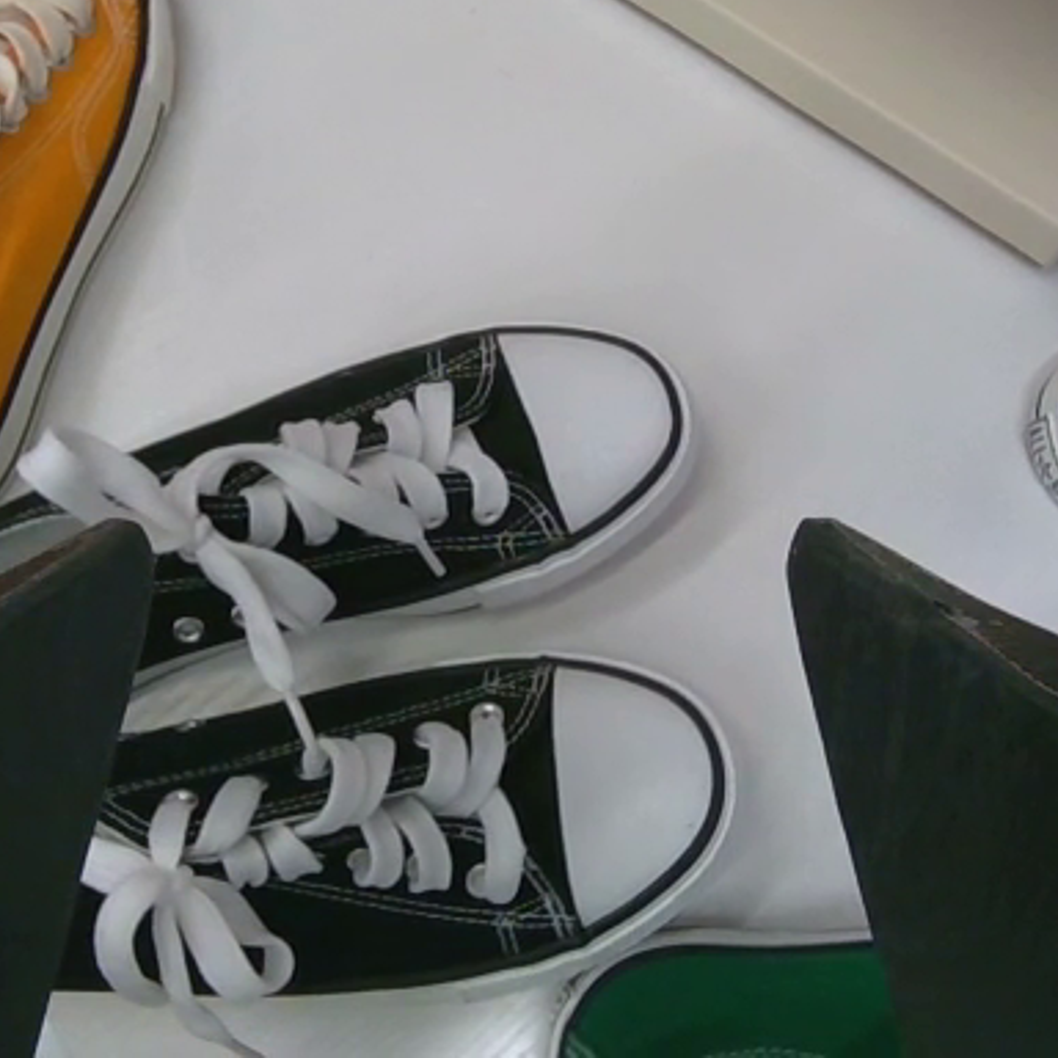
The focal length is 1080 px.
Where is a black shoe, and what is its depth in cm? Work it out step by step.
Location: (538, 803)
Endpoints: (358, 685), (416, 991)
Size in the image = √((416 - 358)² + (991 - 685)²) = 311 px
Actual size ≈ 7.9 cm
Distance from the camera = focal length × actual size / size in the image = 1080 × 7.9 / 311 = 27.4 cm
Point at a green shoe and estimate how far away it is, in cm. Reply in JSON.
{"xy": [698, 996], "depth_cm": 28.0}
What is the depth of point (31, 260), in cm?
34.2
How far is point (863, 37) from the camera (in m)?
0.409
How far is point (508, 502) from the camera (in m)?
0.311
